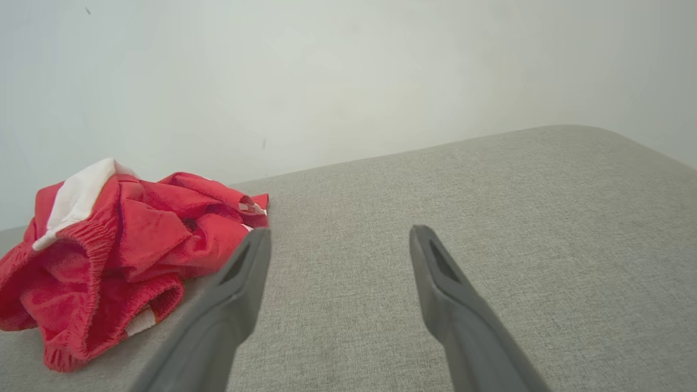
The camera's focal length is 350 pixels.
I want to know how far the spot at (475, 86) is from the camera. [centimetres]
57.3 cm

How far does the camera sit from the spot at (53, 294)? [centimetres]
20.8 cm

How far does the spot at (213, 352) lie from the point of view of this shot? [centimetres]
6.9 cm

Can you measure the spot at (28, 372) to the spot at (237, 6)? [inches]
19.6 in

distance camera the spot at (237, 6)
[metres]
0.524 m

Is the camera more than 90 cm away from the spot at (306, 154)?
No

